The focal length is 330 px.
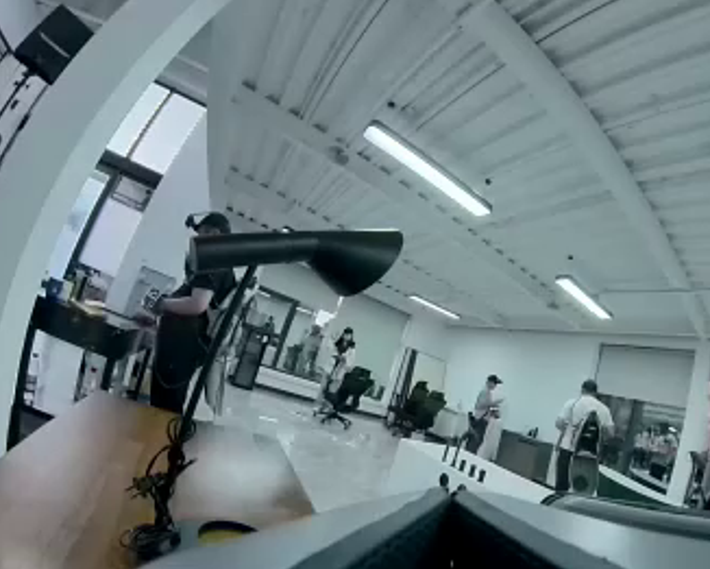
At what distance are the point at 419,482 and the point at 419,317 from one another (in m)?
3.406

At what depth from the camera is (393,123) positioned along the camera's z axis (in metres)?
2.633

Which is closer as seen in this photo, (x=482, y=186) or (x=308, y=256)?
(x=308, y=256)

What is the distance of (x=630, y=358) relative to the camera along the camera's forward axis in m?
3.587

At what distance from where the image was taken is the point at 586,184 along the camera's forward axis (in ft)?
7.076

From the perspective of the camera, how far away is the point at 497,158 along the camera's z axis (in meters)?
2.443

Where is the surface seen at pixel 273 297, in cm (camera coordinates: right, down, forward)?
(-143.3, 21.4, 594.5)

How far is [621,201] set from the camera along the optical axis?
73.86 inches

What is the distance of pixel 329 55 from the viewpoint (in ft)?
7.288

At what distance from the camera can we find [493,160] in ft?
8.177

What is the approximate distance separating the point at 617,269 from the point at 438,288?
8.921ft

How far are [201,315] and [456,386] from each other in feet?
15.281

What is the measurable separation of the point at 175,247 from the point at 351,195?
3.642 m

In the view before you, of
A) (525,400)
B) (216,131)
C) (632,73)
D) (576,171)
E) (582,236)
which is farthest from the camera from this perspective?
(525,400)

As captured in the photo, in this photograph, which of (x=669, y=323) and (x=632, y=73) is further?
(x=669, y=323)

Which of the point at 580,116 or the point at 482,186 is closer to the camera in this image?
the point at 580,116

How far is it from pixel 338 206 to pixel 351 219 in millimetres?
312

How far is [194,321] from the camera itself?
1848 millimetres

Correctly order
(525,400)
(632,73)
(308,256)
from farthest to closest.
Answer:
(525,400)
(632,73)
(308,256)

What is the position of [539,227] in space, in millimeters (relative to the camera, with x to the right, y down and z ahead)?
(1828, -635, 2998)

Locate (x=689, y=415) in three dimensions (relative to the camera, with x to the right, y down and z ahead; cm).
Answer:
(421.2, 160.2, 257.6)

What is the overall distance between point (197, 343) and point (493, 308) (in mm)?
4636

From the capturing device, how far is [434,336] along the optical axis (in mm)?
5382
